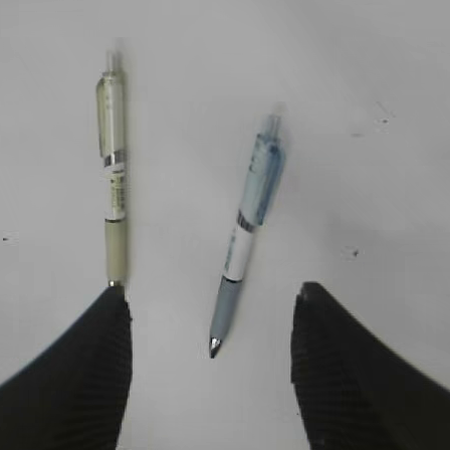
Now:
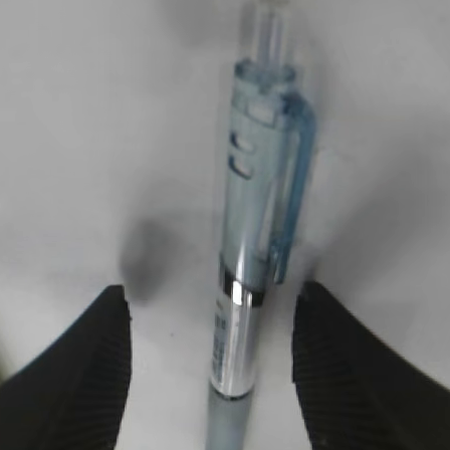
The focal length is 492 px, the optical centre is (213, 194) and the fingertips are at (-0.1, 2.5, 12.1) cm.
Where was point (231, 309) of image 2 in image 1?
[239, 228]
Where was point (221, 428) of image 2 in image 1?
[223, 300]
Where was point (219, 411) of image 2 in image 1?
[224, 289]
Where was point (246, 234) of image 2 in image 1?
[250, 196]
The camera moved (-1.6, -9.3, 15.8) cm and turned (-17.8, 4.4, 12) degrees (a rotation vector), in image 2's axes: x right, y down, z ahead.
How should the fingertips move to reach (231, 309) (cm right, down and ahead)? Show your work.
Match in image 1: (239, 228)
Lens distortion: small
Corrected for the turn = (239, 228) rotated by (17.8, -4.4, -12) degrees = (192, 71)
Shift in y = 71 − 309 = -238 px
Pixels from centre = 71 − 194 = -123 px
Depth = (focal length × move down − pixels from centre × move ahead) ÷ shift = (492 × (-9.3) − (-123) × 15.8) ÷ (-238) = (-4575.6 − (-1943.4)) ÷ (-238) = -2632.2 ÷ (-238) = 11.1 cm
Right of the camera = (x − centre x) × depth ÷ focal length = (231 − 213) × 11.1 ÷ 492 = 0.4 cm
Down from the camera = (y − centre y) × depth ÷ focal length = (309 − 194) × 11.1 ÷ 492 = 2.6 cm
Offset = (right, down, depth) − fingertips = (0.4, 2.6, 11.1) − (-0.1, 2.5, 12.1) = (0.5, 0.1, -1.0) cm
Would closing now pinch that exact spot? yes
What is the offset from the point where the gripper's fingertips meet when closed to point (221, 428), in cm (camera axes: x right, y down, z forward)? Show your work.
Match in image 1: (223, 300)
Lens distortion: small
Corrected for the turn = (223, 300) rotated by (17.8, -4.4, -12) degrees = (191, 146)
Shift in y = 146 − 428 = -282 px
Pixels from centre = 146 − 194 = -48 px
Depth = (focal length × move down − pixels from centre × move ahead) ÷ shift = (492 × (-9.3) − (-48) × 15.8) ÷ (-282) = (-4575.6 − (-758.4)) ÷ (-282) = -3817.2 ÷ (-282) = 13.5 cm
Right of the camera = (x − centre x) × depth ÷ focal length = (221 − 213) × 13.5 ÷ 492 = 0.2 cm
Down from the camera = (y − centre y) × depth ÷ focal length = (428 − 194) × 13.5 ÷ 492 = 6.4 cm
Offset = (right, down, depth) − fingertips = (0.2, 6.4, 13.5) − (-0.1, 2.5, 12.1) = (0.3, 3.9, 1.4) cm
Would closing now pinch that exact spot? no
